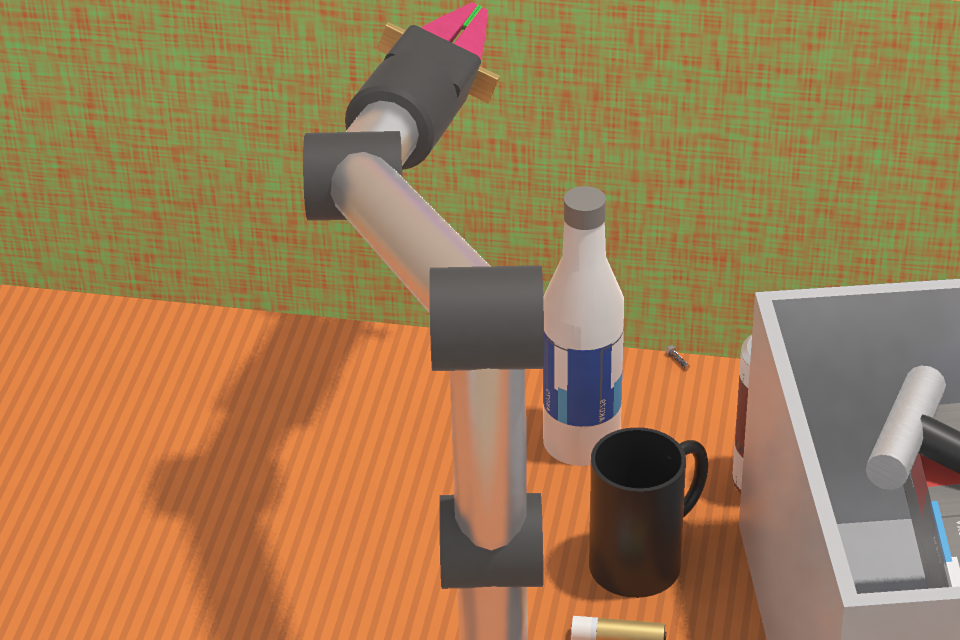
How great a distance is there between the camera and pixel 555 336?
1.741 meters

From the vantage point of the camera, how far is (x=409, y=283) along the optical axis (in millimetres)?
1426

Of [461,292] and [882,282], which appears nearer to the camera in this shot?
[461,292]

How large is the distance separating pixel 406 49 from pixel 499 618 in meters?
0.440

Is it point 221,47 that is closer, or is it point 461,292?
point 461,292

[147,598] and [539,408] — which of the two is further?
[539,408]

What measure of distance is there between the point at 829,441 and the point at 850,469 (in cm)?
3.4

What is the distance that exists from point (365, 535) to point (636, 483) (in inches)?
8.13

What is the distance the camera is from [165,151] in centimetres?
229.8

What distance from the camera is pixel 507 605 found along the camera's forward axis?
150.9 centimetres

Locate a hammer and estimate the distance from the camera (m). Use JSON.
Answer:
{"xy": [914, 432], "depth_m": 1.522}

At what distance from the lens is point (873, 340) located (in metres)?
1.641

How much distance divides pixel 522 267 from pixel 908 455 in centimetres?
31.1

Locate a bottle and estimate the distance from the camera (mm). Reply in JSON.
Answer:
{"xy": [582, 336], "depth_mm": 1729}

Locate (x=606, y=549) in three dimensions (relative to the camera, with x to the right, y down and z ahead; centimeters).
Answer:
(9.0, 16.3, 168.1)

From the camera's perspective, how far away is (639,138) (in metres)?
2.189

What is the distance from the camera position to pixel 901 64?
2089mm

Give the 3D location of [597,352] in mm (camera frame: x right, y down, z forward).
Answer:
(87, 24, 1741)

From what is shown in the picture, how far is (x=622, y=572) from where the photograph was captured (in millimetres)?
1686
